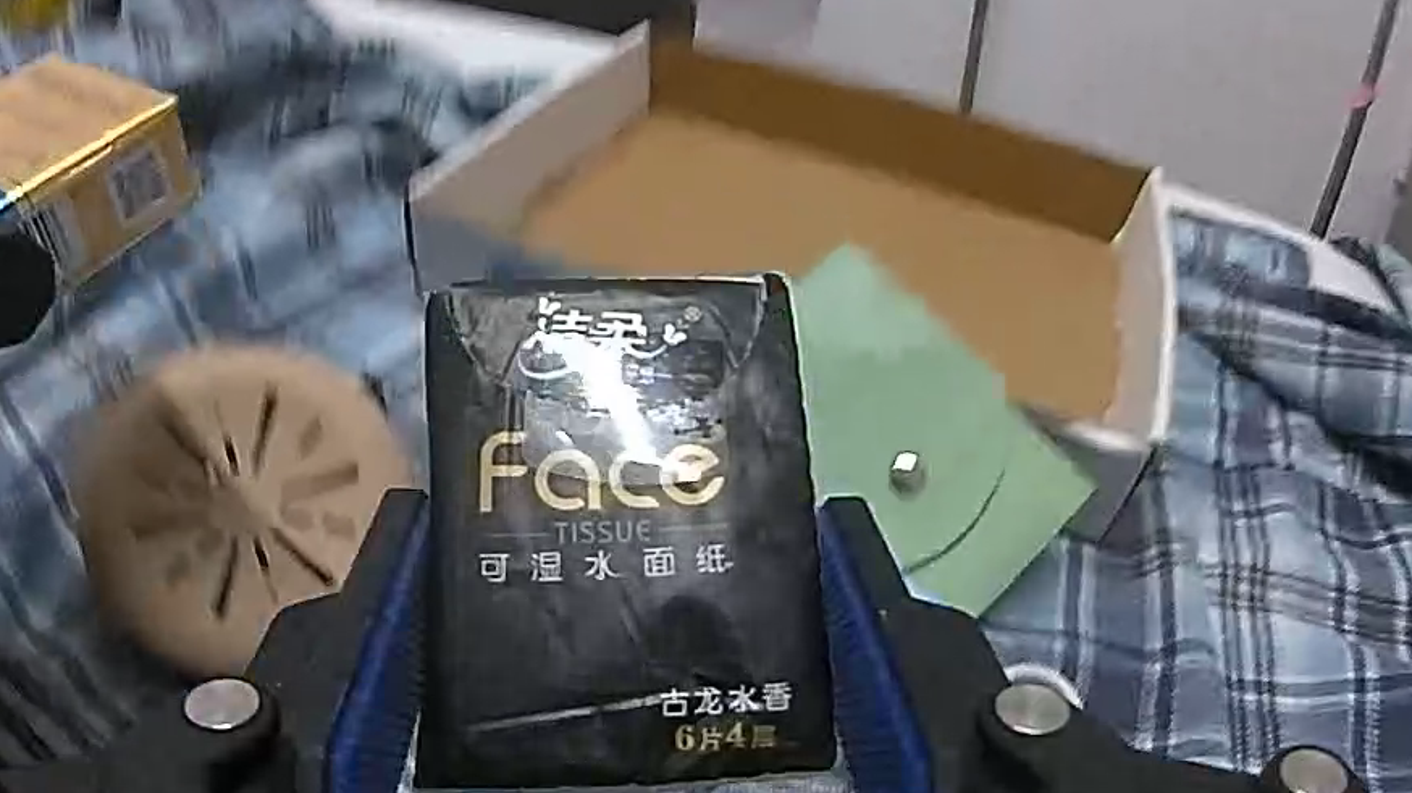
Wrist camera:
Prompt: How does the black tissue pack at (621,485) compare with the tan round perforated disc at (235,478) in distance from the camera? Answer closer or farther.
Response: Closer

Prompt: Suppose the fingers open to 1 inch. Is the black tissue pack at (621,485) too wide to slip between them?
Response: Yes

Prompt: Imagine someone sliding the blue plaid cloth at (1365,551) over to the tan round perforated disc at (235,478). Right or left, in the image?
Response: Left

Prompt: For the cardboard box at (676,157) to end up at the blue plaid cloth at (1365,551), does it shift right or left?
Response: Right

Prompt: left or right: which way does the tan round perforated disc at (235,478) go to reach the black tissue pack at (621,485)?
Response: Right

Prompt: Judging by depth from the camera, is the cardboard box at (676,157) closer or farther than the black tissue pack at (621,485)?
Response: Farther

